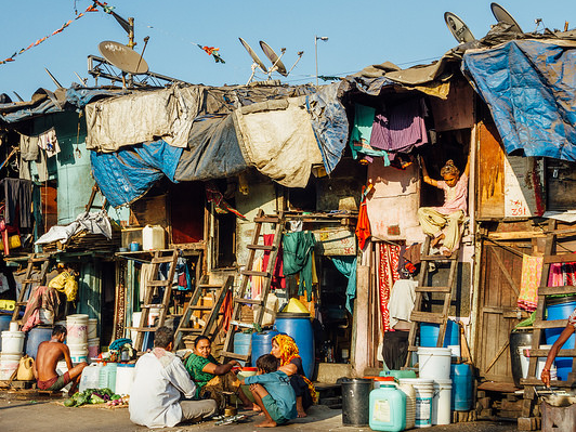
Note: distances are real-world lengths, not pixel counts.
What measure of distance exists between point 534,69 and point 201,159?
646cm

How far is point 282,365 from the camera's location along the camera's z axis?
11.4 metres

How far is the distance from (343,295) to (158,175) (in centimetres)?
428

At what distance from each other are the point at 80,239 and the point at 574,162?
10.4 metres

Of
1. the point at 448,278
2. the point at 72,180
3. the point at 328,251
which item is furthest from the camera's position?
the point at 72,180

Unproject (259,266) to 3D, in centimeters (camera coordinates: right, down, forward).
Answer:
(-54, 96, 1501)

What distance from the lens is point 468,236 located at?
12.1 m

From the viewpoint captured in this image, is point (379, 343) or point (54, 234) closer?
point (379, 343)

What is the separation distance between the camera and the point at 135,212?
57.9ft

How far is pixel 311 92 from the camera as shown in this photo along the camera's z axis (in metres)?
15.8

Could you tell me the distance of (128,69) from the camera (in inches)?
703

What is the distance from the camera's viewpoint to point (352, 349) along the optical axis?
546 inches

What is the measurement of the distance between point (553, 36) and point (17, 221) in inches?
544

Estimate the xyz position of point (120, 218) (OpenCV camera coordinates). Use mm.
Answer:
(-3774, 49, 18119)

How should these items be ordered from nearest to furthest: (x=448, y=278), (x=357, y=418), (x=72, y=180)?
(x=357, y=418) → (x=448, y=278) → (x=72, y=180)

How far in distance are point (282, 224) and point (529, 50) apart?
556cm

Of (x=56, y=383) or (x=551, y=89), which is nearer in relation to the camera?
(x=551, y=89)

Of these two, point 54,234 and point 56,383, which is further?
point 54,234

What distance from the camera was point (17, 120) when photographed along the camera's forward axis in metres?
18.4

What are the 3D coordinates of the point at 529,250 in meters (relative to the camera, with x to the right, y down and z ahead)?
(3.54, 0.51, 11.60)

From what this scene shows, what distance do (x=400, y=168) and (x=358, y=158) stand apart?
2.93ft

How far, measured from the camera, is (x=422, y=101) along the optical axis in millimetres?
12358

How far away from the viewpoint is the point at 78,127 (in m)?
18.5
